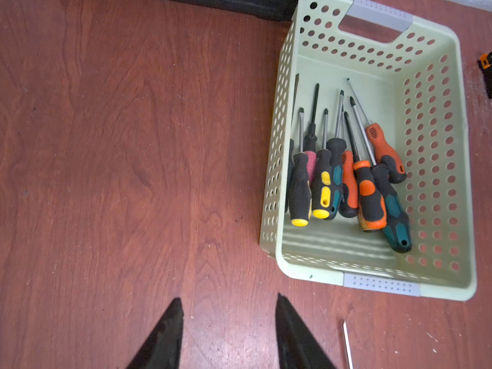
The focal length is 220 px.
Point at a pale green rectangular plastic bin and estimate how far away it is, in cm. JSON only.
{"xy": [404, 74], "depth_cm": 33.0}
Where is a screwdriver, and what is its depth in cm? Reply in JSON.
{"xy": [387, 156], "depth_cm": 29.8}
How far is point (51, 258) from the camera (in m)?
0.232
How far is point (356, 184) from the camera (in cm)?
27.8
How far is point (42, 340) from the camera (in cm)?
21.8
